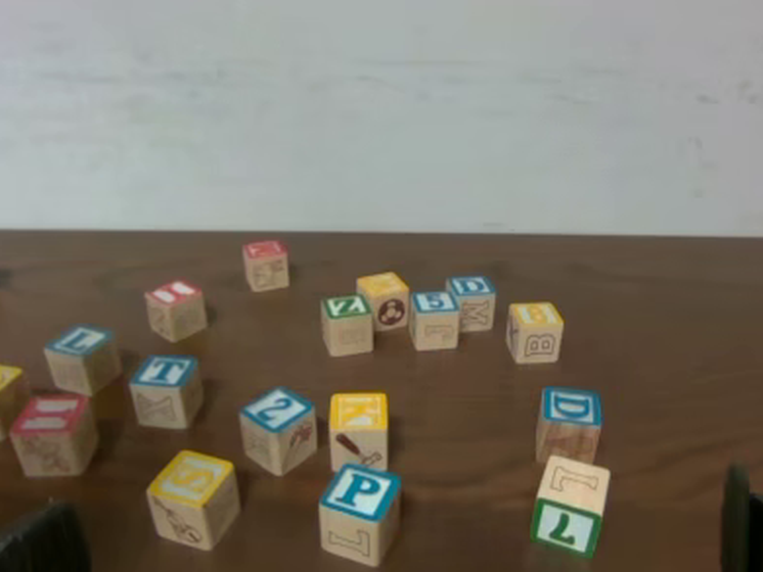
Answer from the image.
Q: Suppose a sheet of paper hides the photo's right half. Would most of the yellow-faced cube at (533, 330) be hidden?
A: Yes.
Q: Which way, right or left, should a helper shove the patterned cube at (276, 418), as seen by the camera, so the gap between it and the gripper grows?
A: Left.
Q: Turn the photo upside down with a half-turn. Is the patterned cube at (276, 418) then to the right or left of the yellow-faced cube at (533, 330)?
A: Right.
